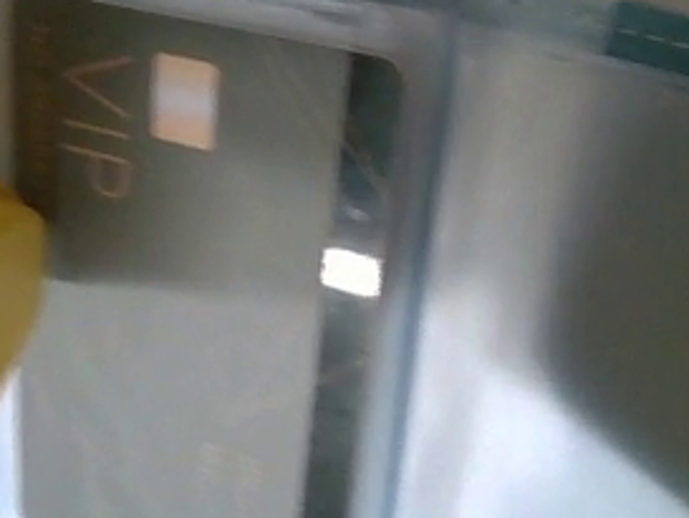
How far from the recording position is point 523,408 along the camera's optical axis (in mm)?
119

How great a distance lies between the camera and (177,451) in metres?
0.141

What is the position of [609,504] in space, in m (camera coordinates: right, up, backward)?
(0.031, -0.028, -0.117)

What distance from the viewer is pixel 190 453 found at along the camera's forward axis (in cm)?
14.0

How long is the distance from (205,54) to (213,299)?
3.2 cm

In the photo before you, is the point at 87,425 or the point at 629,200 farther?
the point at 87,425

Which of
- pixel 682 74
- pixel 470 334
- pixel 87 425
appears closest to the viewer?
pixel 682 74

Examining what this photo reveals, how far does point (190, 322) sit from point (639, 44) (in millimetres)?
67

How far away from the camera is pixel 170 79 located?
0.119 meters

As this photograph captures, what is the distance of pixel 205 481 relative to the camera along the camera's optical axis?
0.141m

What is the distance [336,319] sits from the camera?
0.402 feet

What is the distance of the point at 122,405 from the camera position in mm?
143

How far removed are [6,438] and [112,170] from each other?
0.055 m

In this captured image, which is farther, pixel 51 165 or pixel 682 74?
pixel 51 165

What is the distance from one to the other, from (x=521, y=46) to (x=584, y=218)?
2.0cm

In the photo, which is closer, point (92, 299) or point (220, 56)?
point (220, 56)

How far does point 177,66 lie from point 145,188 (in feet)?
0.056

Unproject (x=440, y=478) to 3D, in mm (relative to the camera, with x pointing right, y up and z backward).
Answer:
(12, -28, -128)

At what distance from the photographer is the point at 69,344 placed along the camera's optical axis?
143 mm

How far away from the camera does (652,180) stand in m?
0.102

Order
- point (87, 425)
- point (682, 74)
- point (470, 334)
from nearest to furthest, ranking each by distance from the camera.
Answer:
1. point (682, 74)
2. point (470, 334)
3. point (87, 425)

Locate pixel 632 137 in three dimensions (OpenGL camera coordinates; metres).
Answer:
(0.030, 0.013, -0.102)

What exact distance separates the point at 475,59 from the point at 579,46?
0.011 metres
